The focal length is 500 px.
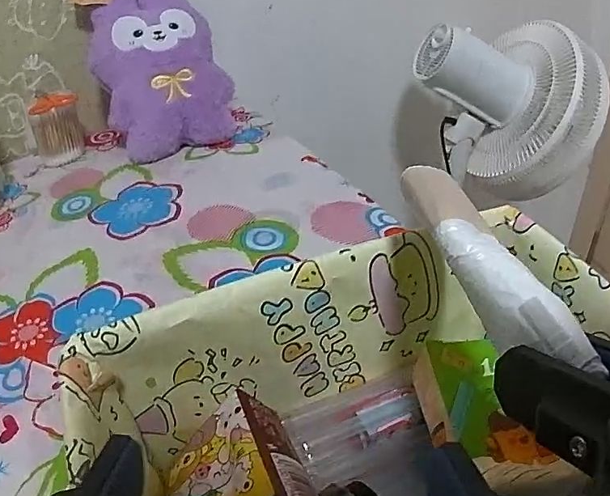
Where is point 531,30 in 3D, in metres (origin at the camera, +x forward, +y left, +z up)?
(0.651, -0.343, 0.340)

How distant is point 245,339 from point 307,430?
0.051 metres

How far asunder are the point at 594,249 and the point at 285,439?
125.9 centimetres

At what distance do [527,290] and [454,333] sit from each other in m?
0.109

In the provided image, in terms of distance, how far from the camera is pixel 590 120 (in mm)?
564

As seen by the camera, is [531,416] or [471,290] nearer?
[531,416]

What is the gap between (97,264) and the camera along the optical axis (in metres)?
0.351

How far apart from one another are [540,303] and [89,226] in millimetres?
375

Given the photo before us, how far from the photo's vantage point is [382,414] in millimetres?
199

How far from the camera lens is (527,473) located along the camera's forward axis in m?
0.145

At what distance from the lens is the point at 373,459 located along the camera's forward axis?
0.616 feet

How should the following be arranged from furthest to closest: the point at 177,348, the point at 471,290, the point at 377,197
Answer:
the point at 377,197 → the point at 177,348 → the point at 471,290

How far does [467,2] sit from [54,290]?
771 mm

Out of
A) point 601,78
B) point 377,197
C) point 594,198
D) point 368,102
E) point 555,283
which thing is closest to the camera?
point 555,283

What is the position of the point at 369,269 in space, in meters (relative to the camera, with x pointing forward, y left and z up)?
(0.186, -0.024, -0.008)

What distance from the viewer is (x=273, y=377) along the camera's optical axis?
18.8 cm

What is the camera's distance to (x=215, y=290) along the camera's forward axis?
0.166m

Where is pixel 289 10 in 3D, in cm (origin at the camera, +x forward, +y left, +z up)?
(63.2, 1.8, 33.0)

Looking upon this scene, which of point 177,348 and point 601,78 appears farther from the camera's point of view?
point 601,78

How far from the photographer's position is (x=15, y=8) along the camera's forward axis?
0.463 m

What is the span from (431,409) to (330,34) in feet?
2.053

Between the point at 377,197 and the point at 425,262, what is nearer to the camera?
the point at 425,262

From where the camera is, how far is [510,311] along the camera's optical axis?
11.7 centimetres
